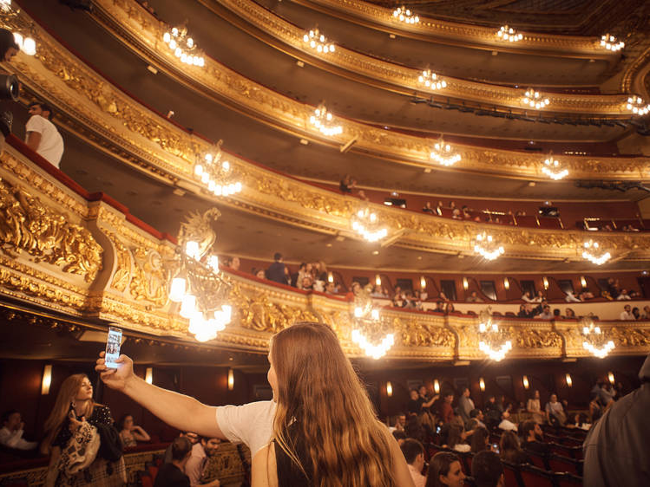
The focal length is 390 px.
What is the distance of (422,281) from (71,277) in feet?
40.5

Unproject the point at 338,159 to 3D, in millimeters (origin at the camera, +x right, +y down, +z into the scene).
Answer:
(446, -2907, 13391)

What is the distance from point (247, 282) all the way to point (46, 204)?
3.30 metres

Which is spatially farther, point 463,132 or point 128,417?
point 463,132

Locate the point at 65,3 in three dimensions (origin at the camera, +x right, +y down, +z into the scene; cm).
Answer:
(-463, -428, 695)

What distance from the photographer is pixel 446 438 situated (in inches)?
228

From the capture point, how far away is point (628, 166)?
17.3 m

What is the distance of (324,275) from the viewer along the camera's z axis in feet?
32.4

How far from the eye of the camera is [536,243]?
49.3ft

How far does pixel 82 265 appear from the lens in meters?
3.69

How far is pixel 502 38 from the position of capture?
59.7 feet

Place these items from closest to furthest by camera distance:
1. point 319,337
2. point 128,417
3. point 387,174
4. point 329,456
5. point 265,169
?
point 329,456 < point 319,337 < point 128,417 < point 265,169 < point 387,174

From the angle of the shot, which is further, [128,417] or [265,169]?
[265,169]

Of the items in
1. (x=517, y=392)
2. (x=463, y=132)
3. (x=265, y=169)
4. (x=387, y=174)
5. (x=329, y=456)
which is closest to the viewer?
(x=329, y=456)

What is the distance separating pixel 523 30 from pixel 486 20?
6.85ft

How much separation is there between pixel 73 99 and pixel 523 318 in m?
12.3

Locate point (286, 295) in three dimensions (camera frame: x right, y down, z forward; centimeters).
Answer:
(-70, 96, 710)

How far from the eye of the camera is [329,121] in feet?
38.6

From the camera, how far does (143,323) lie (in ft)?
14.2

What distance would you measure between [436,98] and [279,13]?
7.24 m

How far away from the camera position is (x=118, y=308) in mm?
3972

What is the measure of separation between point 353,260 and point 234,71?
673 centimetres
